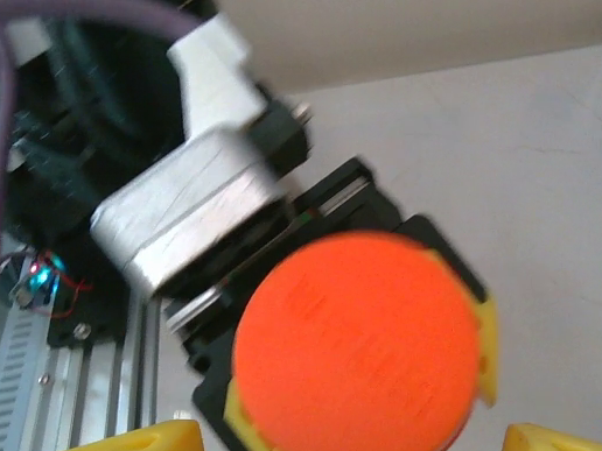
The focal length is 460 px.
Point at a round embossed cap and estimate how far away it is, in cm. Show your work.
Pixel: (355, 356)
Edges: (233, 356), (477, 356)
Size in the image = 477 - 233 = 244 px
Physical size ~ 4.6 cm
Depth = focal length * physical size / size in the image = 460 * 4.6 / 244 = 8.7 cm
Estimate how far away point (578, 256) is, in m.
0.445
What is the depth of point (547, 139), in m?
0.543
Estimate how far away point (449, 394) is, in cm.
8.0
